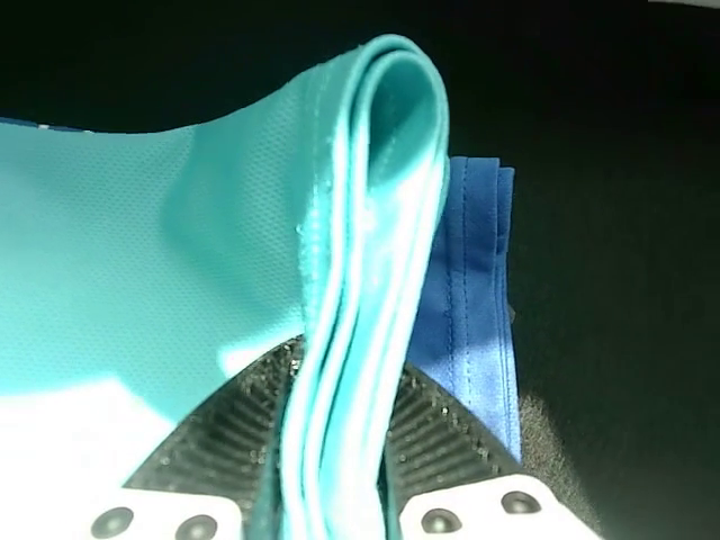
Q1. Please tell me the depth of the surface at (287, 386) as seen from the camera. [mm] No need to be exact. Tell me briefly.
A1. Around 108 mm.

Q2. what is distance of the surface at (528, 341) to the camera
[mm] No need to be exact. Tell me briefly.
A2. Somewhere near 220 mm.

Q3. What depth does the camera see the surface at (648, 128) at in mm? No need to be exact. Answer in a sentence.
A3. The depth is 269 mm.

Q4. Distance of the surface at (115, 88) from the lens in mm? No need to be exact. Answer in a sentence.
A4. The camera is 215 mm from the surface at (115, 88).

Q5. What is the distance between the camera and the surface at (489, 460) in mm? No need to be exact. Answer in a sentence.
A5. The surface at (489, 460) sits about 89 mm away.

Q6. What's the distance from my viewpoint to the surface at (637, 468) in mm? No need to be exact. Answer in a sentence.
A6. The surface at (637, 468) sits about 214 mm away.

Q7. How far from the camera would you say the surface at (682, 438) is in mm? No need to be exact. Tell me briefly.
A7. Somewhere near 223 mm.

